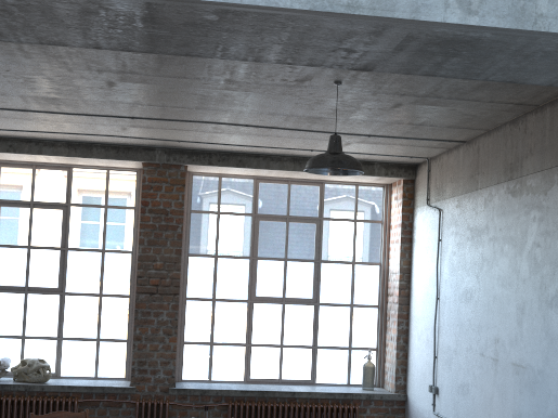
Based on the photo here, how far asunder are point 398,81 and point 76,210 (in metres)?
6.56

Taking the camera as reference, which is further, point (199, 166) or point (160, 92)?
point (199, 166)

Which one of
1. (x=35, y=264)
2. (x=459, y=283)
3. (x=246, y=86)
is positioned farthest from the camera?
(x=35, y=264)

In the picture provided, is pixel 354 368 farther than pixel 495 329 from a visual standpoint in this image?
Yes

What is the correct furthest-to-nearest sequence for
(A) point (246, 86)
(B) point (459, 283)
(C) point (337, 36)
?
(B) point (459, 283), (A) point (246, 86), (C) point (337, 36)

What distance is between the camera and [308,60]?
17.3ft

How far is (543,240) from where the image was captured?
8236 mm

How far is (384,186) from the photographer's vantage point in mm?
13625

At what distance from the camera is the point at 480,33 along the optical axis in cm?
454

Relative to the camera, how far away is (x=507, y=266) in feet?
29.8

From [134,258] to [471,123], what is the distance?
5467 mm

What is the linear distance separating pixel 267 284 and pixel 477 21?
30.2 ft

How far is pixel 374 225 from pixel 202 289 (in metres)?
2.58

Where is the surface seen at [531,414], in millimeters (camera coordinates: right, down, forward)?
(2208, 1796, 8266)

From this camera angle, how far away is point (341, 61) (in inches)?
207

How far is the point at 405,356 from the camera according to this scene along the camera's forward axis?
501 inches

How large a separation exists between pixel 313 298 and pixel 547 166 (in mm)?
5718

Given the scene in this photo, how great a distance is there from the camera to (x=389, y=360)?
1308 centimetres

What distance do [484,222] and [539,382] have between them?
218 centimetres

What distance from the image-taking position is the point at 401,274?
12.8 meters

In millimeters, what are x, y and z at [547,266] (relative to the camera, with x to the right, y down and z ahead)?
(2299, 496, 8104)

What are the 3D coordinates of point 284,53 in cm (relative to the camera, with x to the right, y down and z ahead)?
(3, -83, 516)

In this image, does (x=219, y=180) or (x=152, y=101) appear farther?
(x=219, y=180)
